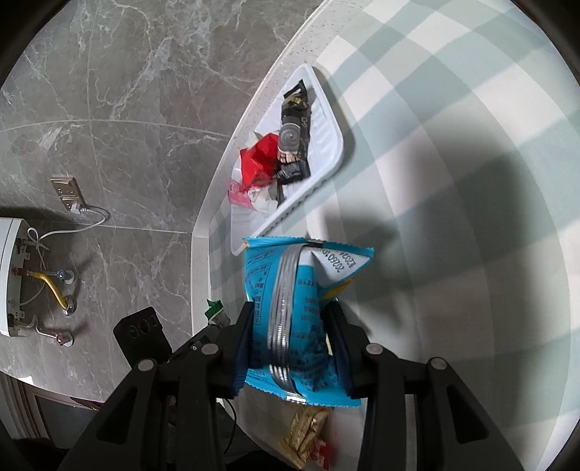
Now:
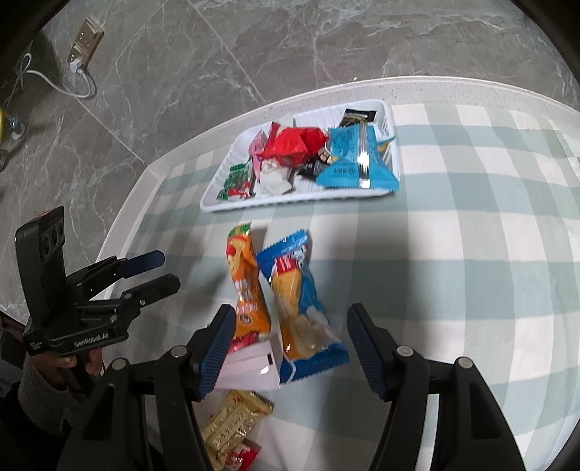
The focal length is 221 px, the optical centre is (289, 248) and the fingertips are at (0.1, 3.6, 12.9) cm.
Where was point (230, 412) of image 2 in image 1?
[300, 416]
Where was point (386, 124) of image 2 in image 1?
[314, 85]
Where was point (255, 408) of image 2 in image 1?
[318, 408]
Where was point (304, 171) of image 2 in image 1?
[280, 179]
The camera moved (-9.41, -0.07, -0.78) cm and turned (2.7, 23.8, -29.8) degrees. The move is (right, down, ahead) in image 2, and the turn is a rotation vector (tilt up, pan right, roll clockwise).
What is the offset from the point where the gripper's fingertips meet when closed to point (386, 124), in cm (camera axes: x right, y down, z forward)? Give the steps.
Match in image 1: (314, 85)
Lens distortion: noticeable, but triangulation still works here
Without the rotation = (314, 85) rotated by (-2.7, -23.8, 29.8) degrees = (297, 114)
Disparity in x = 297 − 386 = -89 px
Pixels from centre = 297 − 289 = 8 px
Depth = (focal length × move right − pixels from centre × move ahead) / disparity = (221 × (-9.41) − 8 × (-0.78)) / (-89) = (-2079.61 − (-6.24)) / (-89) = -2073.37 / (-89) = 23.3 cm
Right of the camera ≈ 12.6 cm
Down from the camera ≈ -16.1 cm
Offset = (right, down, depth) − fingertips = (12.6, -16.1, 23.3) − (0.1, 3.6, 12.9) = (12.5, -19.7, 10.4) cm
Between the fingers? no
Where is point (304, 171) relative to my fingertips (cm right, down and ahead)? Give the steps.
Match in image 1: (280, 179)
Lens distortion: small
Without the rotation = (280, 179) rotated by (-2.7, -23.8, 29.8) degrees = (223, 166)
Disparity in x = 223 − 304 = -81 px
Pixels from centre = 223 − 289 = -66 px
Depth = (focal length × move right − pixels from centre × move ahead) / disparity = (221 × (-9.41) − (-66) × (-0.78)) / (-81) = (-2079.61 − 51.48) / (-81) = -2131.09 / (-81) = 26.3 cm
Right of the camera ≈ 1.9 cm
Down from the camera ≈ -9.7 cm
Offset = (right, down, depth) − fingertips = (1.9, -9.7, 26.3) − (0.1, 3.6, 12.9) = (1.8, -13.3, 13.4) cm
Between the fingers? no
